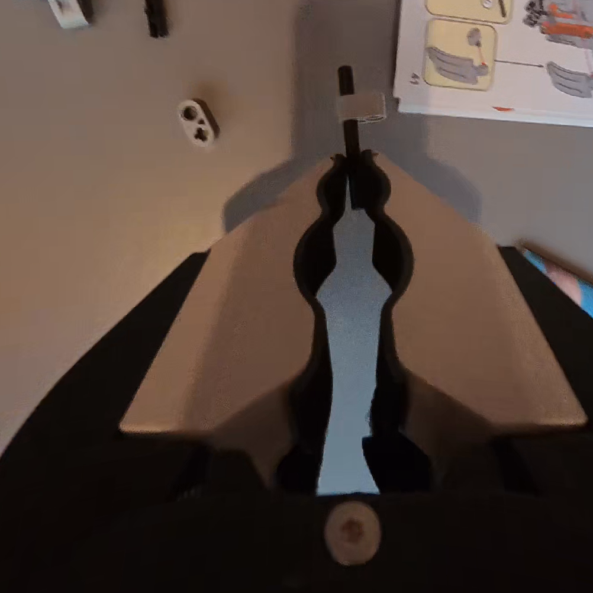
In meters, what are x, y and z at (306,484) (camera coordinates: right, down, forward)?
(0.006, 0.067, 0.198)

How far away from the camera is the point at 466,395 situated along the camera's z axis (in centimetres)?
7.0

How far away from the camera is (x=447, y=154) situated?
16.6 cm

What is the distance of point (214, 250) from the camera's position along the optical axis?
0.099m

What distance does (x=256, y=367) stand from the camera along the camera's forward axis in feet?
0.254

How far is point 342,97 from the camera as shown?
14.3cm

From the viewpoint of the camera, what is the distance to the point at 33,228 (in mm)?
170

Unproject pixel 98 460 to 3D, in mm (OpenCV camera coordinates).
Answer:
(-24, 19, 70)

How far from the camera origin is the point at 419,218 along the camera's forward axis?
0.332 ft

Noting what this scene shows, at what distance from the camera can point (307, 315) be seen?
0.084 metres

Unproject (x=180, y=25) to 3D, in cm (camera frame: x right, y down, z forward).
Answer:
(-3.9, -9.2, 15.3)

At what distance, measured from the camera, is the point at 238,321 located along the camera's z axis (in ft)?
0.277
